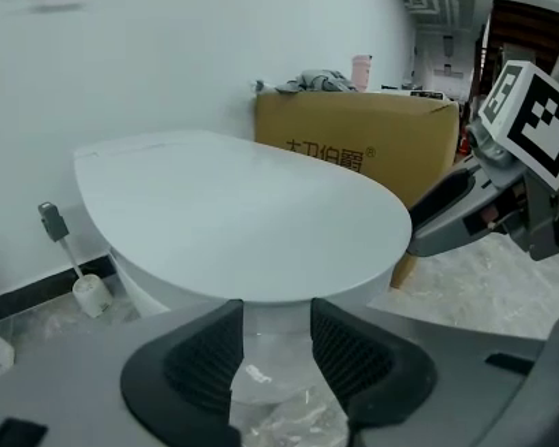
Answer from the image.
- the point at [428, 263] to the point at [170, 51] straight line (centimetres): 138.7
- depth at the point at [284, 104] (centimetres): 76.0
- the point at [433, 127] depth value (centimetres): 46.4
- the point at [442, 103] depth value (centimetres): 42.2
